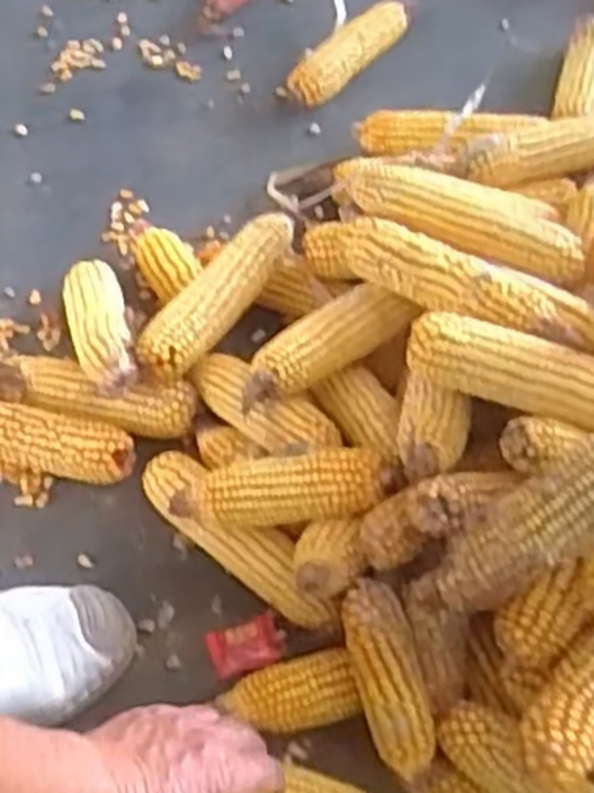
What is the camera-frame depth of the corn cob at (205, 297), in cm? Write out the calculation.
Edge pixels: (291, 220), (145, 370)
Actual span parallel to the image plane ≈ 17.4 cm
Apparent span = sqrt((291 - 145)^2 + (370 - 220)^2) = 209 px
Focal length ≈ 940 px
Distance = focal length * actual span / apparent span = 940 * 17.4 / 209 = 78.3 cm
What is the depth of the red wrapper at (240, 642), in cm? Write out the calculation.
Edge pixels: (210, 659), (285, 632)
Actual span parallel to the image plane ≈ 5.8 cm
Apparent span = sqrt((285 - 210)^2 + (659 - 632)^2) = 80 px
Distance = focal length * actual span / apparent span = 940 * 5.8 / 80 = 68.2 cm
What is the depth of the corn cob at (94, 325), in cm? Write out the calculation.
Edge pixels: (83, 259), (112, 390)
Actual span parallel to the image plane ≈ 11.2 cm
Apparent span = sqrt((112 - 83)^2 + (390 - 259)^2) = 134 px
Distance = focal length * actual span / apparent span = 940 * 11.2 / 134 = 78.6 cm
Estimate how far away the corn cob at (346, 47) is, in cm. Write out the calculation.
Edge pixels: (292, 100), (403, 2)
Actual span parallel to the image plane ≈ 15.9 cm
Apparent span = sqrt((403 - 292)^2 + (100 - 2)^2) = 148 px
Distance = focal length * actual span / apparent span = 940 * 15.9 / 148 = 101.0 cm
